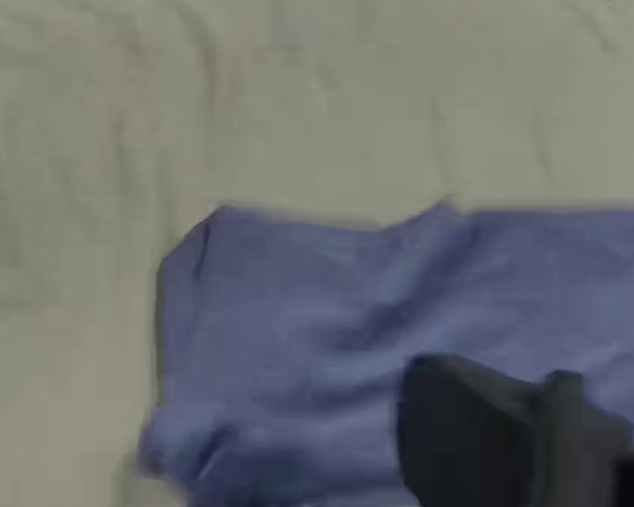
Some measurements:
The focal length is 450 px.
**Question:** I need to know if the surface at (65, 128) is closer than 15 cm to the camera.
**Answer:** no

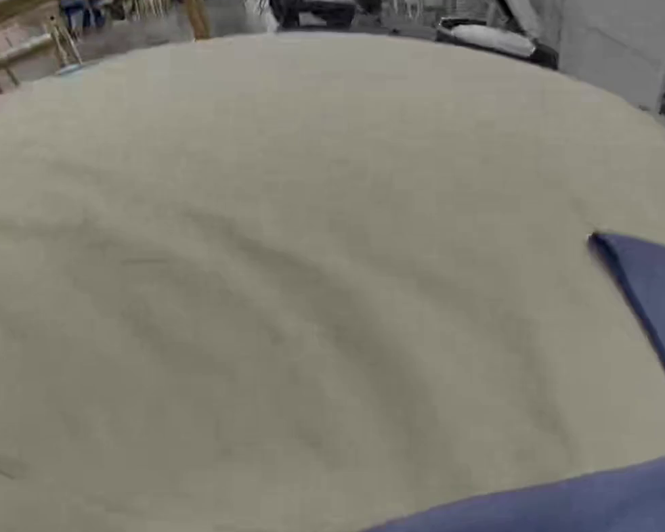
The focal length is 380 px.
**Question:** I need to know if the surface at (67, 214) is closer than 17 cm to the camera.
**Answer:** no

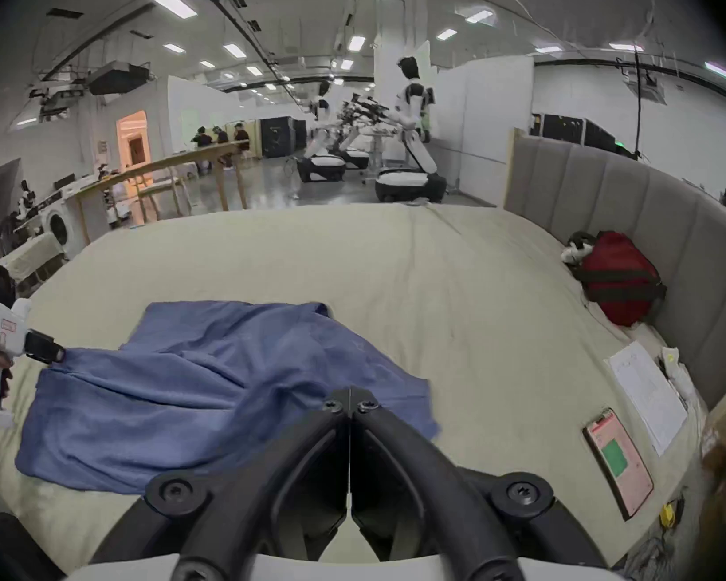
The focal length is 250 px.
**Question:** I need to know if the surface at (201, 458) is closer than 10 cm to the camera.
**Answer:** no

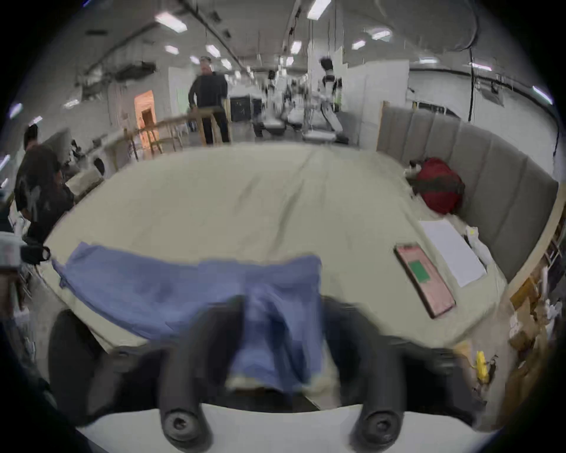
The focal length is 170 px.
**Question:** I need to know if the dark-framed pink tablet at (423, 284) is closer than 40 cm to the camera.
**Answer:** yes

